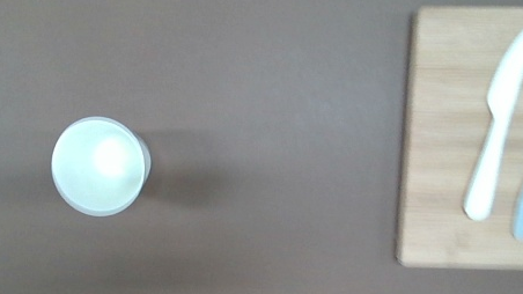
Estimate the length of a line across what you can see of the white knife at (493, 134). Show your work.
Physical size ≈ 17.2 cm
Edges: (471, 218), (522, 30)
Apparent size = sqrt((522 - 471)^2 + (218 - 30)^2) = 195 px
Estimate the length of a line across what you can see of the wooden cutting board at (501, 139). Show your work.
Physical size ≈ 23.8 cm
Edges: (501, 8), (501, 267)
Apparent size = 267 - 8 = 259 px
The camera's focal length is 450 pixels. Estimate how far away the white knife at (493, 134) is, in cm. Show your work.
Depth = focal length * physical size / apparent size = 450 * 17.2 / 195 = 39.7 cm
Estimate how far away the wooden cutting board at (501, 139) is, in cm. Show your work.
Depth = focal length * physical size / apparent size = 450 * 23.8 / 259 = 41.4 cm
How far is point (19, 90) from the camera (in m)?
0.43
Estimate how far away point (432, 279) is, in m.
0.45
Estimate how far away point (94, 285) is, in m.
0.46
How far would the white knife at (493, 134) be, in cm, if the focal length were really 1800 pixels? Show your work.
Depth = focal length * physical size / apparent size = 1800 * 17.2 / 195 = 158.8 cm
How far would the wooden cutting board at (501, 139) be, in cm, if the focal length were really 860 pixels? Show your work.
Depth = focal length * physical size / apparent size = 860 * 23.8 / 259 = 79.0 cm
